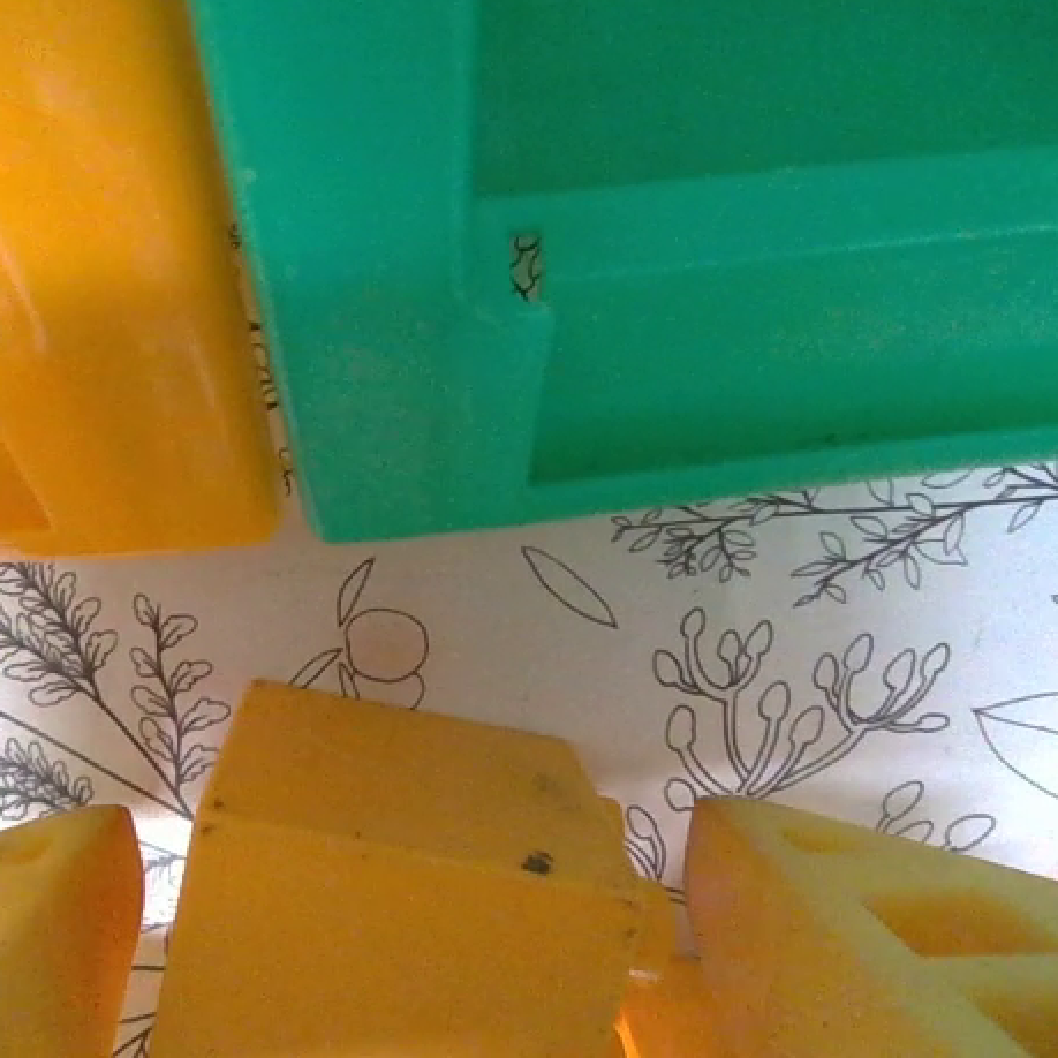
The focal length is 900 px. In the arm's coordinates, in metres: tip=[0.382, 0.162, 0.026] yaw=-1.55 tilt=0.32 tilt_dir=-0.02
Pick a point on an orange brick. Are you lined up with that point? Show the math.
Orange brick: pixel (399, 874)
Going straight down, the gripper lands at: (417, 847)
Offset right in the image ≈ -0.002 m
Offset up in the image ≈ 0.008 m (measured parallel to the ground, though from here the point appears below the landing spot)
Image right, in the arm's axes = (cos(yaw), sin(yaw)) = (cos(-1.55), sin(-1.55)) = (0.021, -1.000)
Image up, in the arm's axes = (-sin(yaw), cos(yaw)) = (1.000, 0.021)
Move = offset right × image right + offset up × image up = -0.002 × (0.021, -1.000) + 0.008 × (1.000, 0.021) = (0.008, 0.002) m
New position = tip + move = (0.382, 0.162) + (0.008, 0.002) = (0.390, 0.164) m
Distance to move = √(0.008² + 0.002²) = 0.008 m
Lined up (within 0.02 m)? 0.008 < 0.02, so yes
